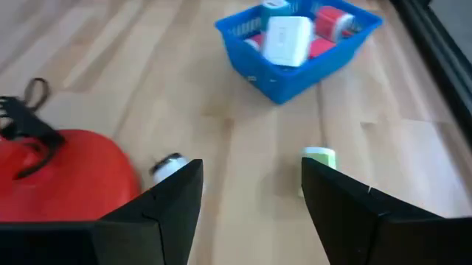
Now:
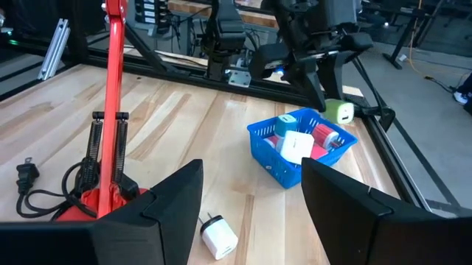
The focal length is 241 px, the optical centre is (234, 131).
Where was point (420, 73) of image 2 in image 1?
out of view
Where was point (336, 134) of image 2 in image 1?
[349, 17]
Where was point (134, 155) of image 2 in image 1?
[75, 87]
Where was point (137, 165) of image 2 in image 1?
[78, 98]
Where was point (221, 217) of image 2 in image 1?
[177, 155]
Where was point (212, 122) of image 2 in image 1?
[179, 31]
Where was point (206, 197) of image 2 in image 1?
[167, 131]
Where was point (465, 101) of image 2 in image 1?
out of view
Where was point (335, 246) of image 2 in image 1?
on the gripper
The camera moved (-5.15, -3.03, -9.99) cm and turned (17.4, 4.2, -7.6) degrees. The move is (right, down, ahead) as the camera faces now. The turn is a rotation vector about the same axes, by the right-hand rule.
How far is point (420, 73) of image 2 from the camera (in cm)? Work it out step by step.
Match in image 1: out of view, so can't triangulate
Estimated depth ≈ 353.6 cm
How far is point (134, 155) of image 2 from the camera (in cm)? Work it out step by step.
Match in image 1: (75, 87)
Lens distortion: small
Corrected for the turn = (75, 87) rotated by (-17.4, -4.2, 7.6) degrees = (55, 138)
Parallax in x = 55 − 134 = -79 px
Pixels from centre = 55 − 234 = -179 px
Depth = (focal length × move right − pixels from centre × move ahead) ÷ parallax = (241 × (-5.15) − (-179) × (-9.99)) ÷ (-79) = (-1241.15 − 1788.21) ÷ (-79) = -3029.36 ÷ (-79) = 38.3 cm
